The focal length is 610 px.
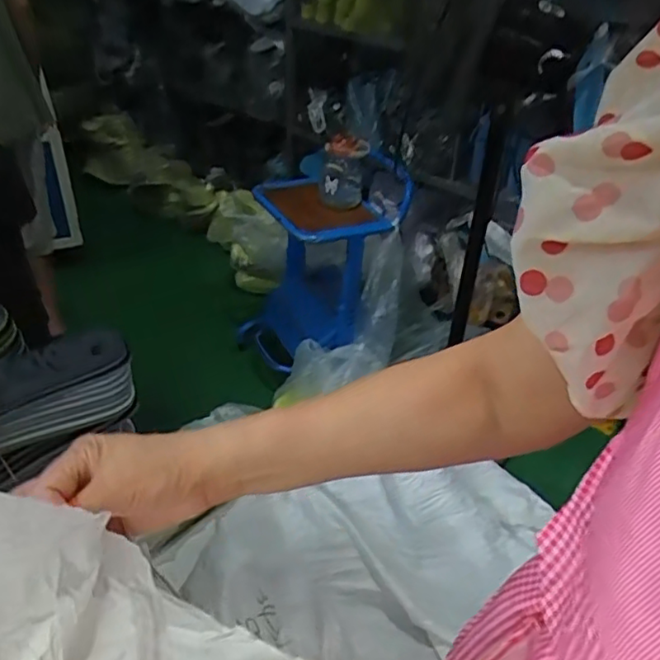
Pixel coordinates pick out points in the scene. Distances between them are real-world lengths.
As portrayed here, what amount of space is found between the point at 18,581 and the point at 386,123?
5.648 ft

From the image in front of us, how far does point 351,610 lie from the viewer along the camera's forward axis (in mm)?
907

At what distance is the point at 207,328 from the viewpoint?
1.917m

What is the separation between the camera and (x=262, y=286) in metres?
2.054

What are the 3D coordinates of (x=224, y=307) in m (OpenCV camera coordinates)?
(-0.349, -0.075, 2.022)

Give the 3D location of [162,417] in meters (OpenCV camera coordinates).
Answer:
(-0.503, 0.264, 1.832)

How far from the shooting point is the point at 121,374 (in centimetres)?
51.0

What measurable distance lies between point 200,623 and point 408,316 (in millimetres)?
1418

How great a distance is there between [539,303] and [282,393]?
1.254 m

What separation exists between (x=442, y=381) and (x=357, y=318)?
113.7cm

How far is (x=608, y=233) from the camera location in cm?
23.3

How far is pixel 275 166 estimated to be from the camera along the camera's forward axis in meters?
2.250

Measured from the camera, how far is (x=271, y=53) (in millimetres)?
1837

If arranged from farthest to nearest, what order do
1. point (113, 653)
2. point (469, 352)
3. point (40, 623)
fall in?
point (469, 352)
point (113, 653)
point (40, 623)

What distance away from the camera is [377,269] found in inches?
59.31

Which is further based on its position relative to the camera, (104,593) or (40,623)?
(104,593)

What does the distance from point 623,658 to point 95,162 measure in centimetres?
283.6

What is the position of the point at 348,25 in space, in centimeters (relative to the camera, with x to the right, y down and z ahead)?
(5.0, -82.8, 165.4)

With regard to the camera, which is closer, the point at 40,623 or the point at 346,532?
the point at 40,623

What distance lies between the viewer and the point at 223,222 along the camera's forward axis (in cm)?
228.1

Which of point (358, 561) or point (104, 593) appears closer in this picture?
point (104, 593)

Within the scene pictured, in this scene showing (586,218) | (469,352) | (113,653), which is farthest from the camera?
(469,352)

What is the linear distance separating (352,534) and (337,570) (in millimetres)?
58
